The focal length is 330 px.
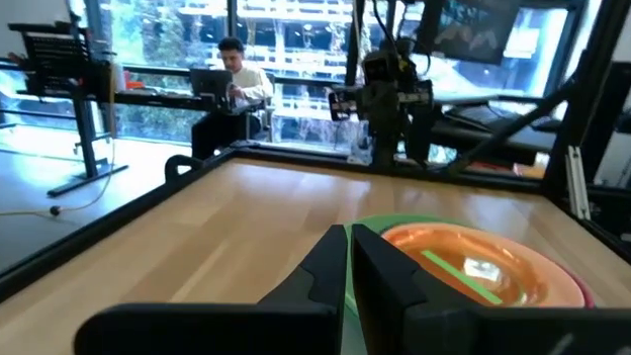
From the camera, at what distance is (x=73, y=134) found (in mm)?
3395

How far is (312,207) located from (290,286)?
506 millimetres

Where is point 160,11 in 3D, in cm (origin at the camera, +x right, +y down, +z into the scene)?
(-147.7, -157.9, 310.3)

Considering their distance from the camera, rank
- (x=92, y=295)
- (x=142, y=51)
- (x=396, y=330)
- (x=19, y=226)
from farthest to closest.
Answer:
(x=142, y=51)
(x=19, y=226)
(x=92, y=295)
(x=396, y=330)

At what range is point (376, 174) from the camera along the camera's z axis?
0.76 metres

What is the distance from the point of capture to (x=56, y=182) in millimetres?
2468

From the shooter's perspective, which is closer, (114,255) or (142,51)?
(114,255)

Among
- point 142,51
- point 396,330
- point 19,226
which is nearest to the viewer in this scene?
point 396,330

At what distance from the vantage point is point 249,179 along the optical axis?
0.67 m

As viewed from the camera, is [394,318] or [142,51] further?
[142,51]

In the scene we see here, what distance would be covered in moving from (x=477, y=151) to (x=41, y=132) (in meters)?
4.22

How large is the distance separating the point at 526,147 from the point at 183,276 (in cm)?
91.4

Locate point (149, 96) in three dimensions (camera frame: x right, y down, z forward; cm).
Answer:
(-100.5, -48.9, 197.3)

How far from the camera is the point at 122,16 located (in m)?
3.14

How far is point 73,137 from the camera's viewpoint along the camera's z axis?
335.8 cm

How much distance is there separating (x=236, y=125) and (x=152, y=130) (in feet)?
5.28

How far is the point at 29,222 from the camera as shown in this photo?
191.9 cm

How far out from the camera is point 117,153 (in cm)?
321.3

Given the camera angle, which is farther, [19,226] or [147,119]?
[147,119]

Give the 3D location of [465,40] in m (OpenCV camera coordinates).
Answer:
(0.498, -0.452, 1.080)

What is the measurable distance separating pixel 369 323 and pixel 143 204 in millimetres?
520

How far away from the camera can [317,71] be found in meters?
3.17

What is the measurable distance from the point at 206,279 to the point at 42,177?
2.98 m
